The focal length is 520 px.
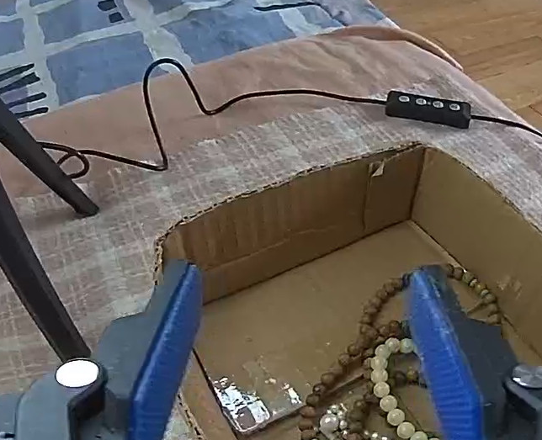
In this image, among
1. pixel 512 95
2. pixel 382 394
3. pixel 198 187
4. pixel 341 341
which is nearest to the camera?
pixel 382 394

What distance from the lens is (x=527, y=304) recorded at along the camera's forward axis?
248 millimetres

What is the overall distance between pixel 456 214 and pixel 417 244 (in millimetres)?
34

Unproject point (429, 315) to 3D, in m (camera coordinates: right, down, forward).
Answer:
(0.032, 0.020, 0.101)

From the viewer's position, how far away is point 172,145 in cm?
38.7

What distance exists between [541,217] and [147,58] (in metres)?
0.40

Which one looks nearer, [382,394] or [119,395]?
[119,395]

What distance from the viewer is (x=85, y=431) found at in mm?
75

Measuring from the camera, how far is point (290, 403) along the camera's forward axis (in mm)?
239

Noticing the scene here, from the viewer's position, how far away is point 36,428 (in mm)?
69

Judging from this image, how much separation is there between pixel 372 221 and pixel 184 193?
0.13m

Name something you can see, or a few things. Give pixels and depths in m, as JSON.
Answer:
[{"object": "cardboard box", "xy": [300, 206], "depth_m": 0.274}]

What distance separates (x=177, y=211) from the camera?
13.33 inches

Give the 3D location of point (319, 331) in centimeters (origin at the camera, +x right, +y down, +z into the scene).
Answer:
(2.5, 5.9, 26.7)

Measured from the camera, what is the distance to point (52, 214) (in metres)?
0.34

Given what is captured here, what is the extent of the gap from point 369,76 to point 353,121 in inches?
2.85

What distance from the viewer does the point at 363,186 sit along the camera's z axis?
28.5 centimetres

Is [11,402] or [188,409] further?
[188,409]
